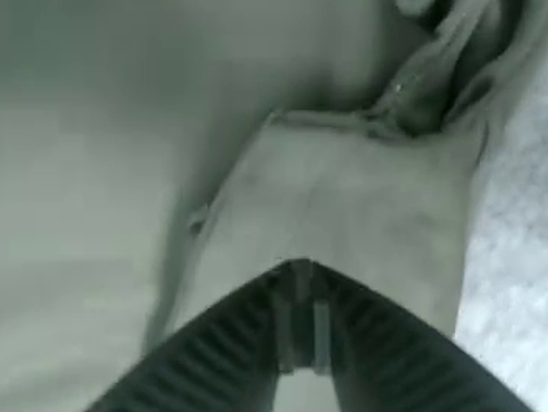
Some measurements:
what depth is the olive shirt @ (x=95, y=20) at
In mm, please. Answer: 143 millimetres.
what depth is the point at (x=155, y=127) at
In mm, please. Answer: 154 millimetres.
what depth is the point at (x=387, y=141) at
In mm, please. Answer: 147 millimetres.
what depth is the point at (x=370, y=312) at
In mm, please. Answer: 116 millimetres.
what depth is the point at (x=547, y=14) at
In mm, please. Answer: 134 millimetres.
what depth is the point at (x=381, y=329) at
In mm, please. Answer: 111 millimetres.
